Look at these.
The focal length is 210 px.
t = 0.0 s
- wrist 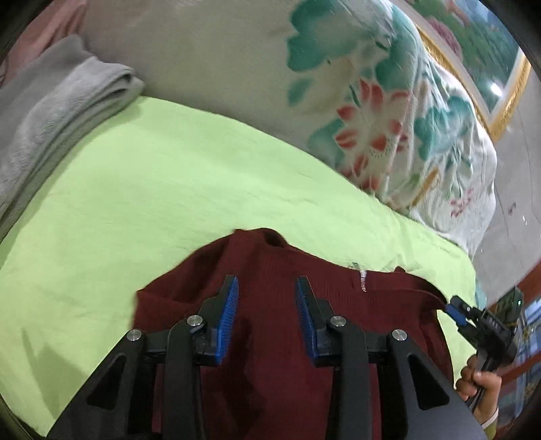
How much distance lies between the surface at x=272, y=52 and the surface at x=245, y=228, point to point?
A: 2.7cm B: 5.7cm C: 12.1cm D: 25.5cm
D
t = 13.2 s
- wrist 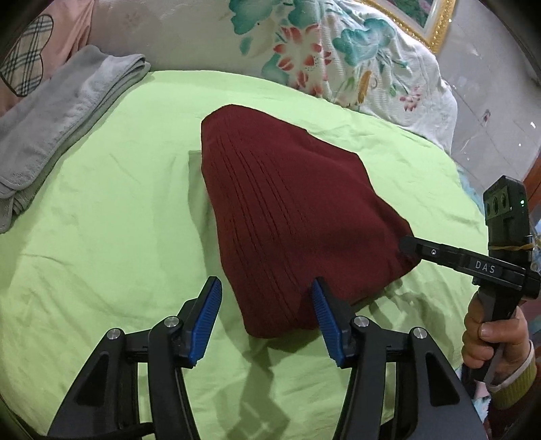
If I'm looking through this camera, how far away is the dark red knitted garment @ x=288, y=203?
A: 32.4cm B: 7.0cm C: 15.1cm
C
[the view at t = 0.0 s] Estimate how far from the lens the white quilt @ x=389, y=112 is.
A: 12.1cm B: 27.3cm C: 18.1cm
B
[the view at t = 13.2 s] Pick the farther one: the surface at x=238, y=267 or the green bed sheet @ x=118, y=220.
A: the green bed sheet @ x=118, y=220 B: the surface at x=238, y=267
A
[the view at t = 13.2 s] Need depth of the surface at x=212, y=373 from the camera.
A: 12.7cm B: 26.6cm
A
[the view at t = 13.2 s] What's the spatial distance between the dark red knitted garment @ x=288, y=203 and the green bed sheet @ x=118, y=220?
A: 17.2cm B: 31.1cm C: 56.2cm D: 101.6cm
A
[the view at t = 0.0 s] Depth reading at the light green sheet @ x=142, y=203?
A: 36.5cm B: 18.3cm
B
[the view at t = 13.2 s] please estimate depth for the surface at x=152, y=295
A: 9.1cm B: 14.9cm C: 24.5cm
B
